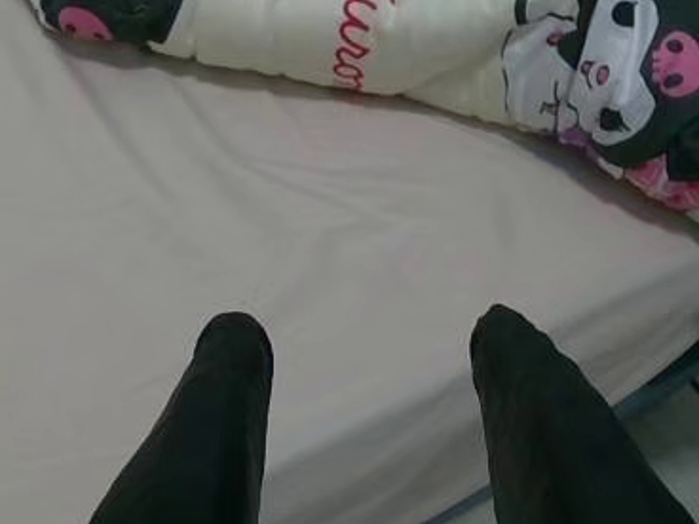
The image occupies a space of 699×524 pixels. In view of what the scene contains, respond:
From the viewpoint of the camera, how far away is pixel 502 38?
19.62 inches

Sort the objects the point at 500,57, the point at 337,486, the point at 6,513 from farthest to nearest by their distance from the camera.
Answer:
1. the point at 500,57
2. the point at 337,486
3. the point at 6,513

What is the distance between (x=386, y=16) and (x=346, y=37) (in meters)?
0.03

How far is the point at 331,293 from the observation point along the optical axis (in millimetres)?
468

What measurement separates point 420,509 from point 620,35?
336 mm

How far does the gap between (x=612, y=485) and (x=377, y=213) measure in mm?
435

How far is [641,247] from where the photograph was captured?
0.53 m

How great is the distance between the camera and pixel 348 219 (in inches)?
19.67

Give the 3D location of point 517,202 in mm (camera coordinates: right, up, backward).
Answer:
(114, 41, -529)

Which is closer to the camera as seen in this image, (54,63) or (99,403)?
(99,403)

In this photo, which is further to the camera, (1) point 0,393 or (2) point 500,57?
(2) point 500,57

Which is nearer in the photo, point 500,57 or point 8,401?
point 8,401

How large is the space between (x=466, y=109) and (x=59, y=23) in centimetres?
29.4

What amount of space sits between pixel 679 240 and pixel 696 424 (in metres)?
0.52

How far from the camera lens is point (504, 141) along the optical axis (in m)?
0.56

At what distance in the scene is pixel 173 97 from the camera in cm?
53.5

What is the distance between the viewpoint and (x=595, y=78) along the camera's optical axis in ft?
1.58

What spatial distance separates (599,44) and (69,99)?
0.35 m

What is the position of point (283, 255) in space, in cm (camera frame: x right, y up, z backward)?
(-4.1, 0.4, -47.7)

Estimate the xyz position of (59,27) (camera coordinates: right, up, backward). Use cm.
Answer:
(-20.5, 16.6, -52.5)

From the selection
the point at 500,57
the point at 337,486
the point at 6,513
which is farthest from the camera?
the point at 500,57

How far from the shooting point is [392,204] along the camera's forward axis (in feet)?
1.68

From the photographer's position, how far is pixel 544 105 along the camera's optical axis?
51.7 centimetres
